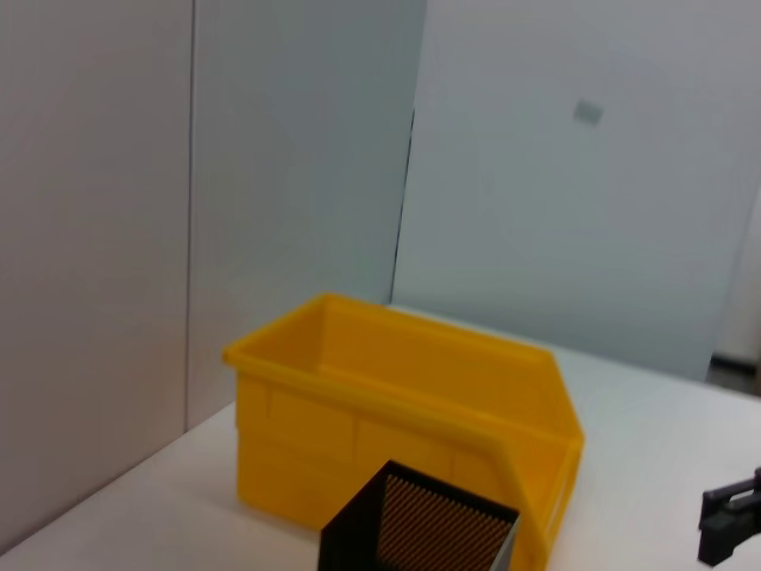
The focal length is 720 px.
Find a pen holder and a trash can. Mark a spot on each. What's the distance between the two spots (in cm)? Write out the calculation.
Pen holder: pixel (416, 535), depth ≈ 38.2 cm
Trash can: pixel (392, 416), depth ≈ 42.0 cm
Offset in the image plane ≈ 5.6 cm
Depth offset = 42.0 − 38.2 = 3.8 cm
Straight-line distance = √(offset in the image plane² + depth offset²) = √(5.6² + 3.8²) = 6.8 cm
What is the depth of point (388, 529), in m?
0.390
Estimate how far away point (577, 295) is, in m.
0.890
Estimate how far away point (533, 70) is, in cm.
82.8
